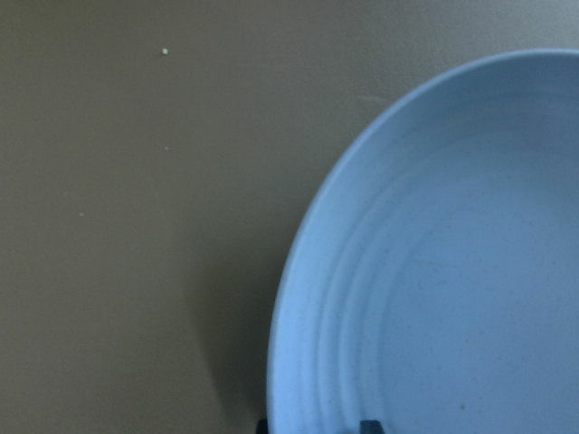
| depth of the spot at pixel x=63, y=400 (mm) | 139 |
| distance from the spot at pixel x=442, y=180 to the spot at pixel x=83, y=259 (mm) | 133 |
| the spot at pixel x=136, y=50 depth (from camera) (mm) | 154 |
| the spot at pixel x=442, y=180 distance from viewpoint (mm) | 160 |
| camera range to the spot at pixel x=83, y=259 (mm) | 144 |
| viewer distance to the spot at pixel x=484, y=317 (mm) | 156 |
| lens-to-spot at pixel x=199, y=279 distance (mm) | 149 |
| range to the spot at pixel x=416, y=64 (mm) | 170 |
